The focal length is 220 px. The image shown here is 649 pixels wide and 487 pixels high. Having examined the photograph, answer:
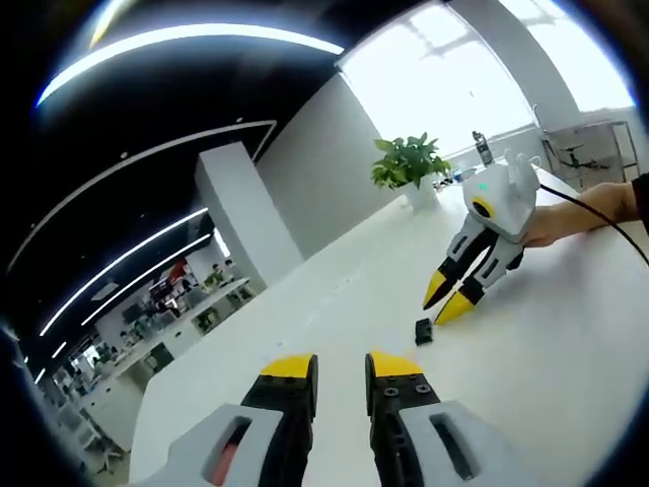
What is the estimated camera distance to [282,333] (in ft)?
1.465

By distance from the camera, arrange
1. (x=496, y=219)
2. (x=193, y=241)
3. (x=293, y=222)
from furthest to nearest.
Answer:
(x=193, y=241) → (x=293, y=222) → (x=496, y=219)

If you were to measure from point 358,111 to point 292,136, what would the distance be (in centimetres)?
132.8

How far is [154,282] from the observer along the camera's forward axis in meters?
3.754

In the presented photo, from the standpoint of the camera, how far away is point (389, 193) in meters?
2.579

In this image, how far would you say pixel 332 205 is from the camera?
3263mm

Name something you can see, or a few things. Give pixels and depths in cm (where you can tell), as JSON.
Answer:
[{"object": "black buckle", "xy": [424, 331], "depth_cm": 23.2}, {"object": "potted plant", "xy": [410, 170], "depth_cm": 85.0}, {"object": "white table", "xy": [568, 386]}]

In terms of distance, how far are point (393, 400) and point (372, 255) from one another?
60.3 cm

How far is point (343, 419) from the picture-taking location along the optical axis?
6.64 inches

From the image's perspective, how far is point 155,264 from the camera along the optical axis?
3886mm

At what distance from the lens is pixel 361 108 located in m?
2.176

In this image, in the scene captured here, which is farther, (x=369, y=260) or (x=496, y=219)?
(x=369, y=260)

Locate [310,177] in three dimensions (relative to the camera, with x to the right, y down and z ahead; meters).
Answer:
(-0.373, -1.251, 3.254)

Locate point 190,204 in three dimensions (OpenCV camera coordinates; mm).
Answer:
(-3151, -1118, 3838)

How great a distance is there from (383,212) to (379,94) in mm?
1721

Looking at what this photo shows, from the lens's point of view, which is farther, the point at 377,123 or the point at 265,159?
the point at 265,159

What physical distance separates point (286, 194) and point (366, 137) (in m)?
1.979

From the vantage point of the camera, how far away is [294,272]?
1065 millimetres
